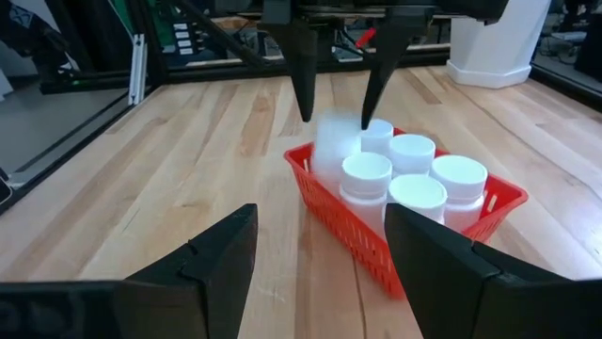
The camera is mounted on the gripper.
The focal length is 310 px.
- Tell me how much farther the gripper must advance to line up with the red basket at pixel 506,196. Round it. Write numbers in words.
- ten centimetres
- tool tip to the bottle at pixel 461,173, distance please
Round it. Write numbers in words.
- thirteen centimetres
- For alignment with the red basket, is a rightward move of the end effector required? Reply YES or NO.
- YES
